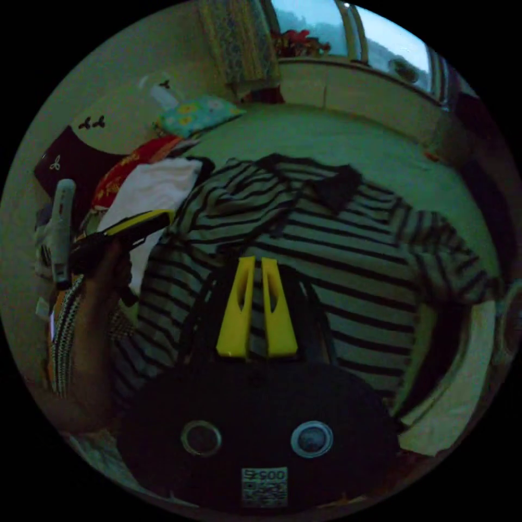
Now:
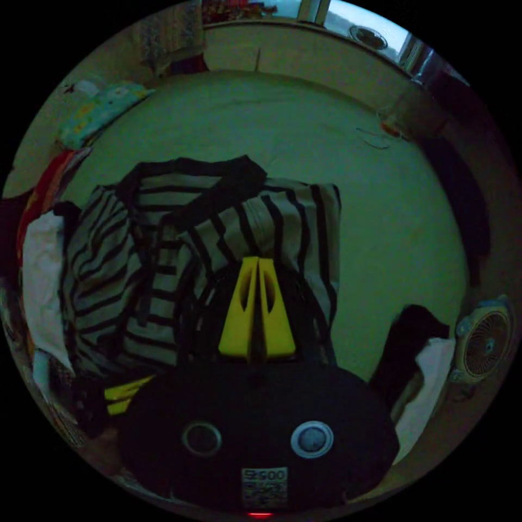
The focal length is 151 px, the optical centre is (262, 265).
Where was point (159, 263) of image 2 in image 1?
[296, 206]
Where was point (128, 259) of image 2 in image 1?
[275, 197]
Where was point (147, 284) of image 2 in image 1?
[283, 216]
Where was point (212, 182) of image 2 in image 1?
[332, 174]
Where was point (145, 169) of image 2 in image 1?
[280, 157]
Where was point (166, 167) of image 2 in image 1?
[294, 160]
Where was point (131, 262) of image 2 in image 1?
[276, 200]
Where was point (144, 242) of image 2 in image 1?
[288, 191]
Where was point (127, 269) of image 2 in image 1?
[271, 204]
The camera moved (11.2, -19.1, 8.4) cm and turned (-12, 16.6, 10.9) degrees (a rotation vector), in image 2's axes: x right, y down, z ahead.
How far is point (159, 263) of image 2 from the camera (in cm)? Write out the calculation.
Match in image 1: (296, 206)
Lens distortion: too large to triangulate
Depth ≈ 19.4 cm
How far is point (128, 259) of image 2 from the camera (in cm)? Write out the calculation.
Match in image 1: (275, 197)
Lens distortion: too large to triangulate
Depth ≈ 18.1 cm
